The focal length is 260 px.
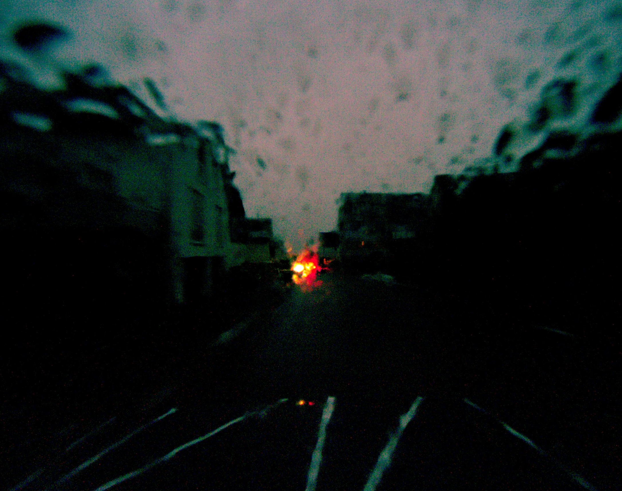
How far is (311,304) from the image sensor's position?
35.4 ft

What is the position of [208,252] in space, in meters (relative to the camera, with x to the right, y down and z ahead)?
(-5.00, 0.36, 13.31)

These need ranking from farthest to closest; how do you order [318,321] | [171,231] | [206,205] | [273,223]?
1. [273,223]
2. [206,205]
3. [171,231]
4. [318,321]

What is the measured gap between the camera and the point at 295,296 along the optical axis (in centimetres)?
1368

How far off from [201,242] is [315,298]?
5923mm

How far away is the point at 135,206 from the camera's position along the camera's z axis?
366 inches

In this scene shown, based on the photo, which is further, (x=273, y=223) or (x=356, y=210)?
(x=273, y=223)

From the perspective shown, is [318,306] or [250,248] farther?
[250,248]

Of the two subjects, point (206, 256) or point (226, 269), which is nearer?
point (206, 256)

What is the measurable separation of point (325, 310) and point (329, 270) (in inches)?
1232

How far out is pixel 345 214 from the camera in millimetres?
43942

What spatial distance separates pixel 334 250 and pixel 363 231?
1069 inches

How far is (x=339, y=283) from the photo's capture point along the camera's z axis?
21244 millimetres

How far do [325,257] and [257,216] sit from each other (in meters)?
22.7

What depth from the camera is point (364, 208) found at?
44.2 meters

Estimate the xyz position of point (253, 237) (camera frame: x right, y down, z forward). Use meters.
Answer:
(-10.29, -1.34, 48.37)

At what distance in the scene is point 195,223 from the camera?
11943mm

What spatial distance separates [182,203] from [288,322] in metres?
6.06

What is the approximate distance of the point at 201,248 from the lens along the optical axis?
12.3 metres

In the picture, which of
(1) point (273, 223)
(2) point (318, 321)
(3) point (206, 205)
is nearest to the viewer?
(2) point (318, 321)

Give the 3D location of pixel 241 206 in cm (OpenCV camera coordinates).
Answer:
(-659, -373, 2596)

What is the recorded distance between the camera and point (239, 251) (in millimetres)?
25841

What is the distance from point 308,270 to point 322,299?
43424 millimetres
